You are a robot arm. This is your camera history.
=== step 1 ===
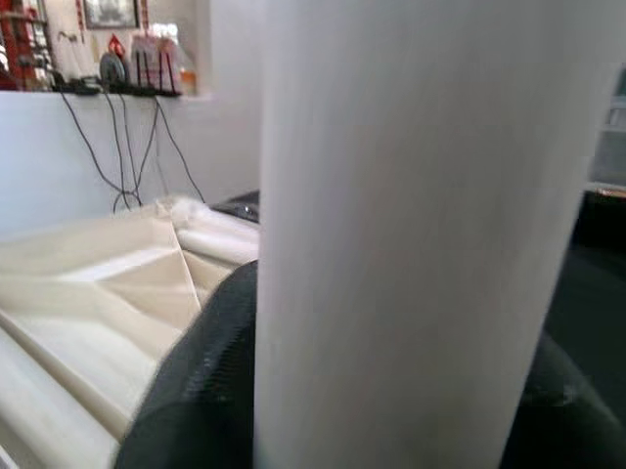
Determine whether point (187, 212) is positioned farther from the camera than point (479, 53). yes
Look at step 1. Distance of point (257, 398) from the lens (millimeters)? 60
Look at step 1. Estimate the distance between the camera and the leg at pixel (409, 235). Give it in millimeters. 50
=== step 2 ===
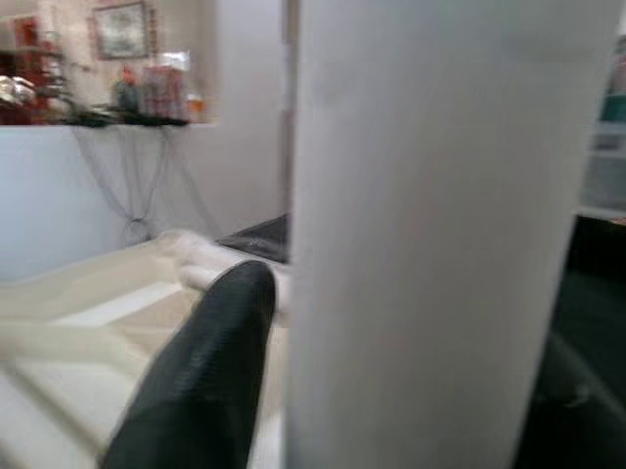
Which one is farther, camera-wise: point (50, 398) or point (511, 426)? point (50, 398)
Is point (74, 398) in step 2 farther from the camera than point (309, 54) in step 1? yes
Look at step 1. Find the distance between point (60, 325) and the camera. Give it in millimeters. 324
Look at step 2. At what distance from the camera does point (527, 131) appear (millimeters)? 47
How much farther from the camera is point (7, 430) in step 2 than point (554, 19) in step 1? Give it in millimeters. 195
